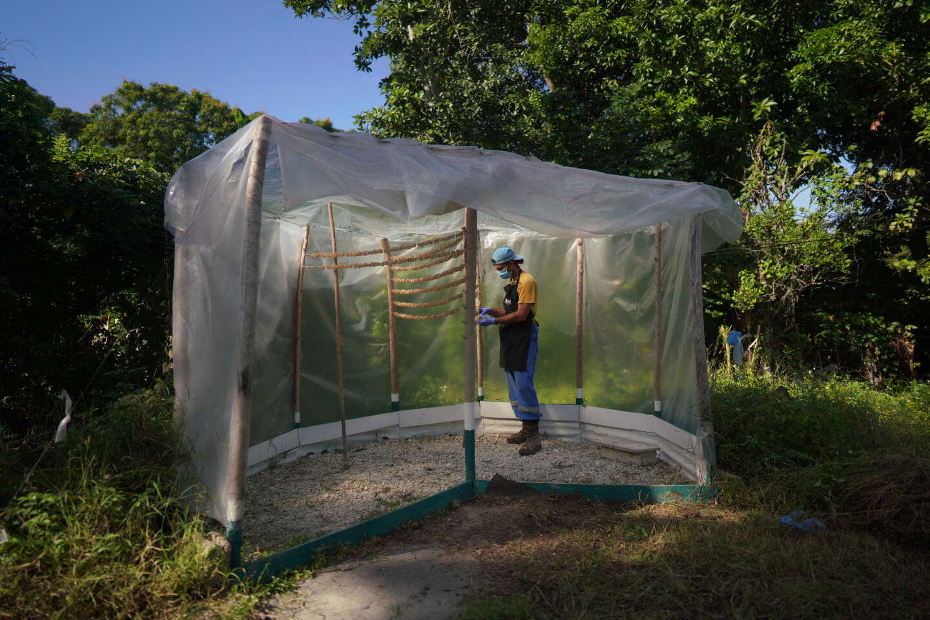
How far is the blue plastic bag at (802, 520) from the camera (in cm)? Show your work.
Edge pixels: (781, 516), (825, 528)
Physical span ≈ 24.1 cm
Span in pixels = sqrt((825 - 781)^2 + (528 - 516)^2) = 46 px
Focal length ≈ 630 px
Depth = focal length * physical span / span in pixels = 630 * 24.1 / 46 = 330.1 cm
